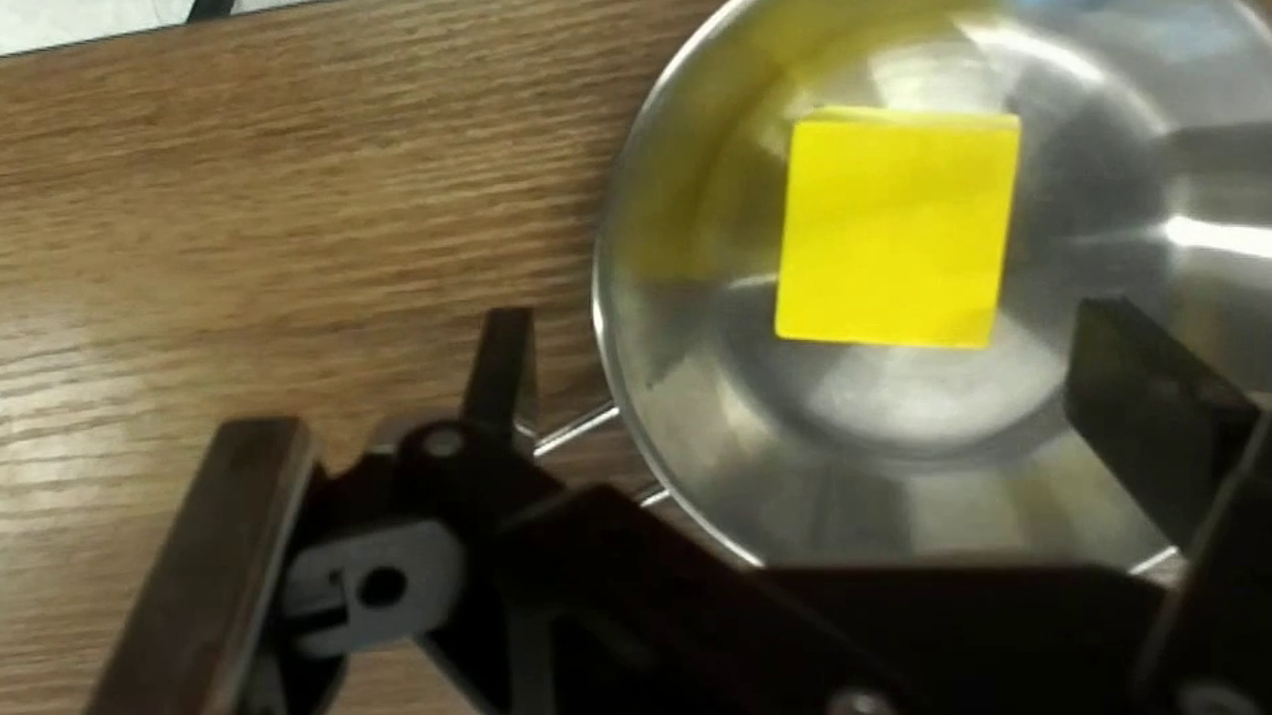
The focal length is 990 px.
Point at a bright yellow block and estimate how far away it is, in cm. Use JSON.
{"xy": [896, 174], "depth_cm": 17.3}
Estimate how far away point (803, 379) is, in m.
0.21
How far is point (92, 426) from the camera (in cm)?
22.4
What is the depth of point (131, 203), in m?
0.21
